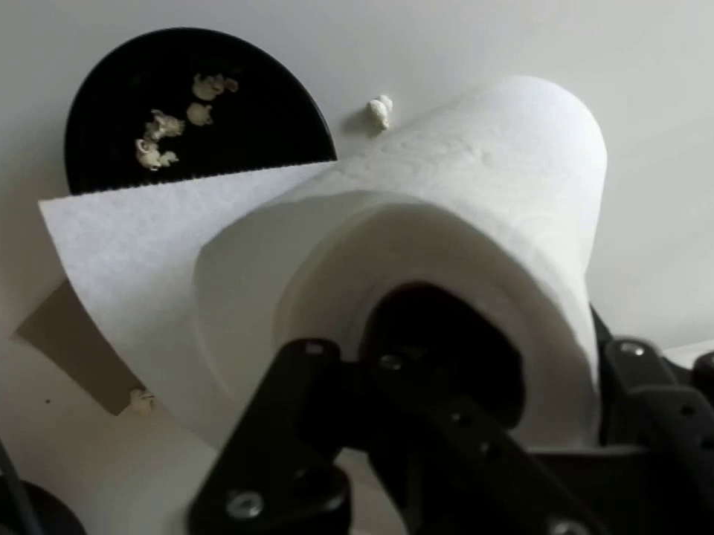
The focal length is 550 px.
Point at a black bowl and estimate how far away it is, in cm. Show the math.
Location: (267, 132)
Endpoints: (68, 119), (302, 87)
Span in pixels = √((302 − 68)² + (119 − 87)²) = 236 px
Actual span ≈ 15.5 cm
Depth = focal length × actual span ÷ span in pixels = 550 × 15.5 ÷ 236 = 36.1 cm
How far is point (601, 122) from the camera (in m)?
0.397
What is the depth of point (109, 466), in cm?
48.2
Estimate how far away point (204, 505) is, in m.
0.080
